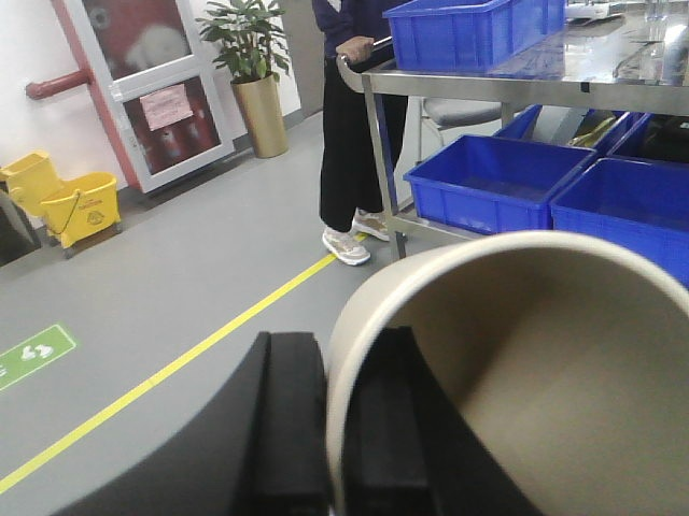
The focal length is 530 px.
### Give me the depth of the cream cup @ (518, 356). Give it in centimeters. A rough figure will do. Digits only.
15

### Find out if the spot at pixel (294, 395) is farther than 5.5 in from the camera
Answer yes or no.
no

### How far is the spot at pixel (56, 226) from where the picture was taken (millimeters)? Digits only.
2881

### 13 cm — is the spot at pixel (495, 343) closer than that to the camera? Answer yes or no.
no

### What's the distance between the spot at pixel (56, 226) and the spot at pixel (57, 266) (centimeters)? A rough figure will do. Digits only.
22

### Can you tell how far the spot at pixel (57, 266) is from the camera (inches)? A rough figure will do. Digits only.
114

